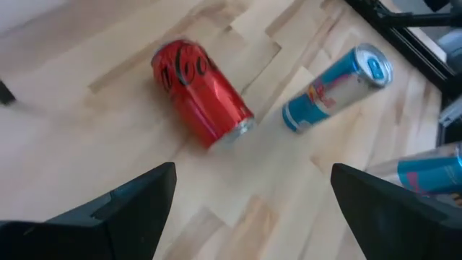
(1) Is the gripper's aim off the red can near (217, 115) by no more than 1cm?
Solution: No
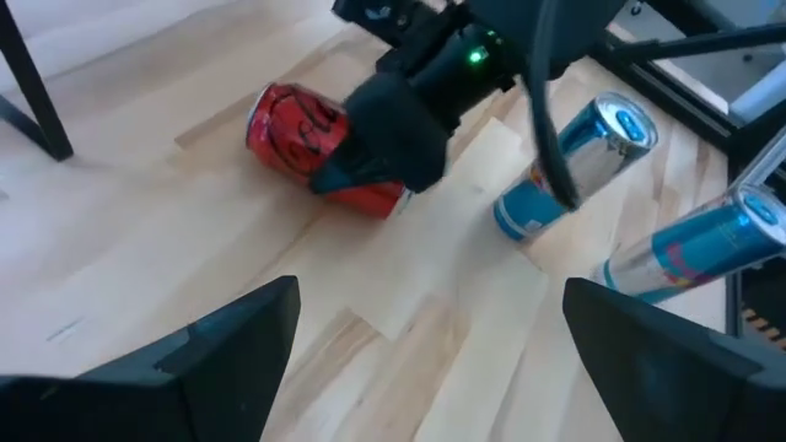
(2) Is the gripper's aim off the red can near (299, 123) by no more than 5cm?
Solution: No
